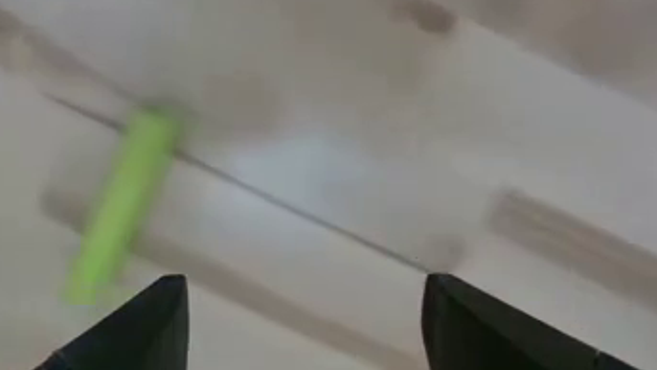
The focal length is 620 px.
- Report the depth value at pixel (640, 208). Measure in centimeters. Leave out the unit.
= 23.6
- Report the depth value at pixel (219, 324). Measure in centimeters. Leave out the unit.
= 24.7
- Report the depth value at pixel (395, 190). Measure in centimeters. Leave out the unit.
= 23.3
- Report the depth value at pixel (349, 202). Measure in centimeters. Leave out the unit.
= 23.4
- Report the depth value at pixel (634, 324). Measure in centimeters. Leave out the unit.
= 24.8
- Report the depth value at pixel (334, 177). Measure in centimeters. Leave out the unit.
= 23.2
